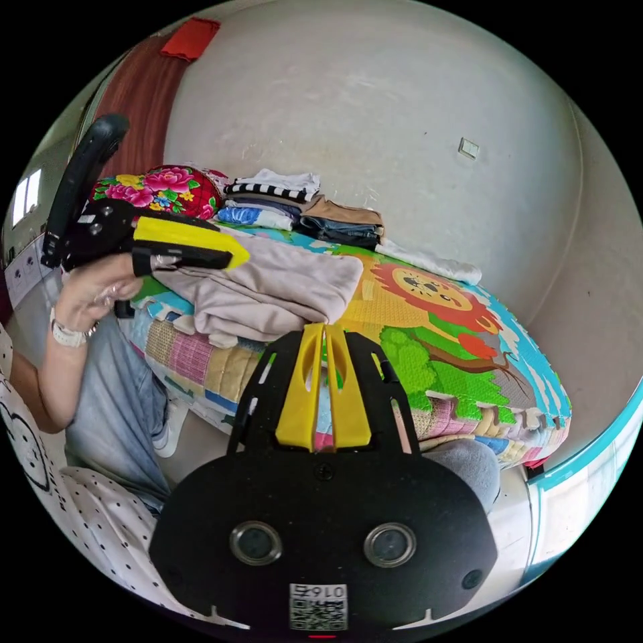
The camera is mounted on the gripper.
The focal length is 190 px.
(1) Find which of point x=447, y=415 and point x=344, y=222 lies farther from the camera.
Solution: point x=344, y=222
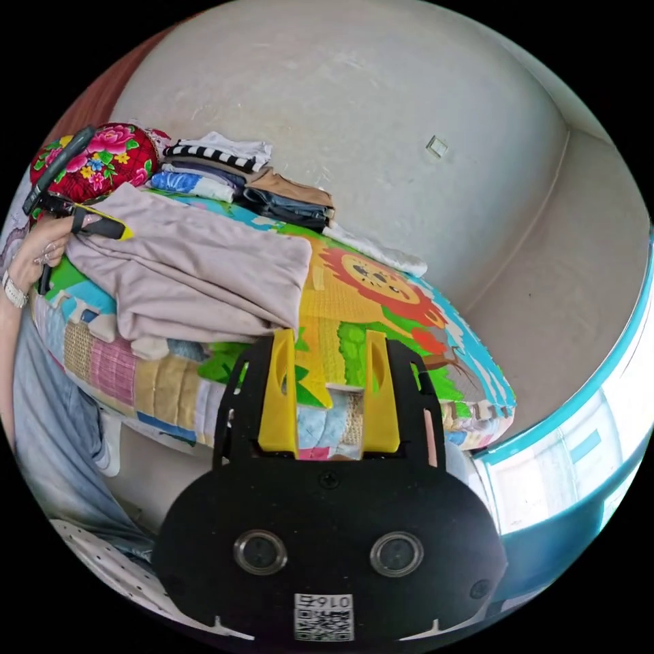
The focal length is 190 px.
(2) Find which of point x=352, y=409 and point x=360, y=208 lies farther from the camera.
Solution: point x=360, y=208
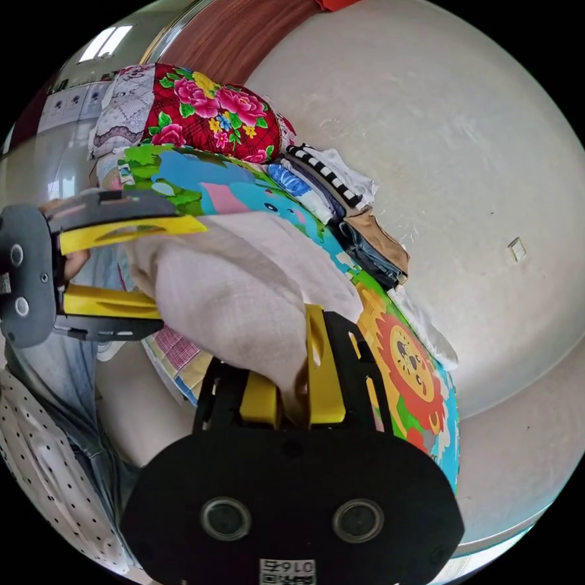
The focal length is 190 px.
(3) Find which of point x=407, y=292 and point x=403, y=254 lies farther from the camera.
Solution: point x=407, y=292
